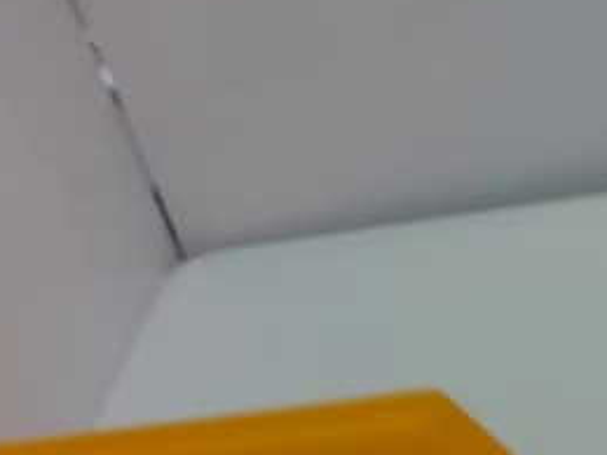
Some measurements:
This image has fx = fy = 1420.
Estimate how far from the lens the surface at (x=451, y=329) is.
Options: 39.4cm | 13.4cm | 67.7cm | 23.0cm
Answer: 67.7cm
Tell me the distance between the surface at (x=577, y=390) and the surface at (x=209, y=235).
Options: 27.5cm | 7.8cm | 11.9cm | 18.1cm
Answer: 27.5cm
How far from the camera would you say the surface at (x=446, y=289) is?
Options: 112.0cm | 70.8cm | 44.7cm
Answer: 70.8cm
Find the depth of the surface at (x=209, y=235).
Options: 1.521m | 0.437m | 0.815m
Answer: 0.815m
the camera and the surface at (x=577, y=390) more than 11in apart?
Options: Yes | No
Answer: Yes
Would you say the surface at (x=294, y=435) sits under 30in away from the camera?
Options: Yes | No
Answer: Yes
